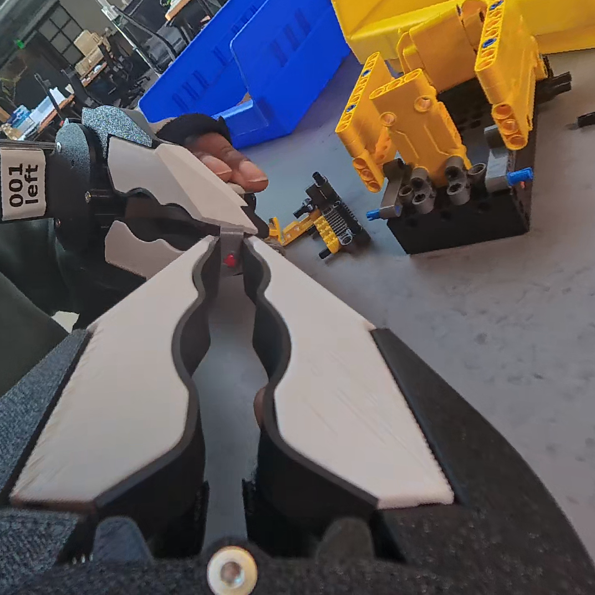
- i need the depth for pixel (116, 578)
Measure in cm. Return JSON.
- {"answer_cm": 4.9}
- Do you think pixel (481, 22) or pixel (342, 372) is closer to the camera? Return JSON.
- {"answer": "pixel (342, 372)"}
- Say which is more distant from the camera: pixel (271, 523) or pixel (82, 471). Return JSON.
- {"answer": "pixel (271, 523)"}
- Which is more close to camera, pixel (550, 449) or pixel (470, 344)? Return JSON.
- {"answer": "pixel (550, 449)"}
